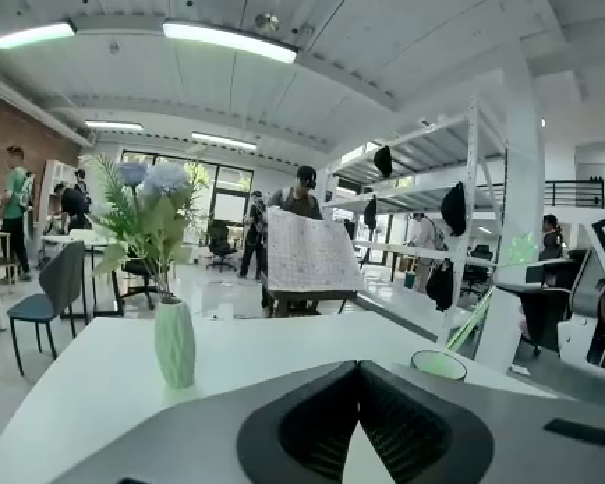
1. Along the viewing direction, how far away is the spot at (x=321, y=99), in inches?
126.6 in
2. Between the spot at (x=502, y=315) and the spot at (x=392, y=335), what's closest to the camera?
The spot at (x=392, y=335)
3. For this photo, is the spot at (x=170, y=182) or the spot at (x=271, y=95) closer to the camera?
The spot at (x=170, y=182)
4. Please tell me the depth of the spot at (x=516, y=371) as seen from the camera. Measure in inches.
36.7 in
